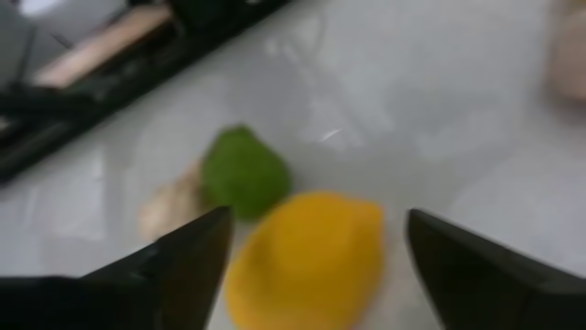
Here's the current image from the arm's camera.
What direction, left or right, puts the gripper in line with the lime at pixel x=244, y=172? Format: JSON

{"estimate": "left"}

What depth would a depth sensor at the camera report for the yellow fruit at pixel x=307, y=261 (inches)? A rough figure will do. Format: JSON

{"estimate_in": 4}

